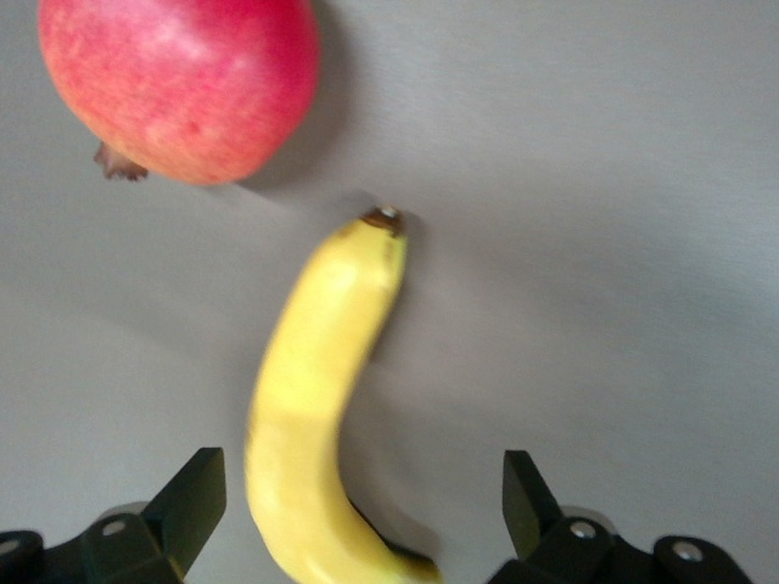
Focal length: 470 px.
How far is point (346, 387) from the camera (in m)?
0.18
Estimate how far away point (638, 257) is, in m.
0.18
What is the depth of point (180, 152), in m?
0.13
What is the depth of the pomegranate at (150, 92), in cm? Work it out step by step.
Physical span ≈ 7.0 cm
Opposite edges: (59, 92), (314, 92)
Apparent span = 314 - 59 = 255 px
Distance = focal length × physical span / apparent span = 470 × 7.0 / 255 = 12.9 cm
